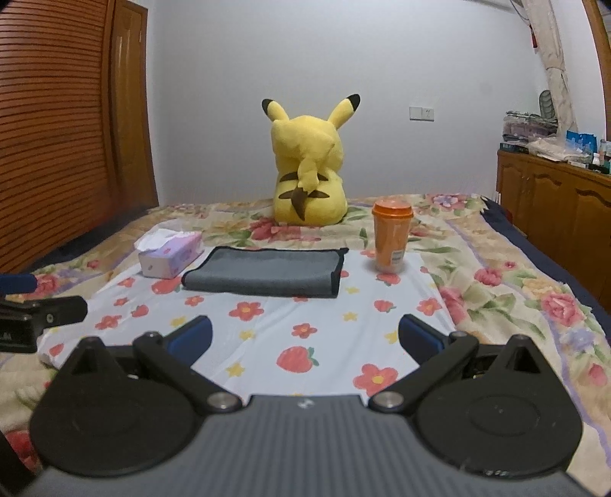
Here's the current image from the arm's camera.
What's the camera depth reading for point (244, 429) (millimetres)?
46 millimeters
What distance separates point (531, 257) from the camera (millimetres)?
592 millimeters
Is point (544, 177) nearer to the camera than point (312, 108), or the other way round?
point (544, 177)
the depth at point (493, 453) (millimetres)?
33 millimeters
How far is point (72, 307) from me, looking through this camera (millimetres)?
138 millimeters
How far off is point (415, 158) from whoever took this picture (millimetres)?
1691 millimeters
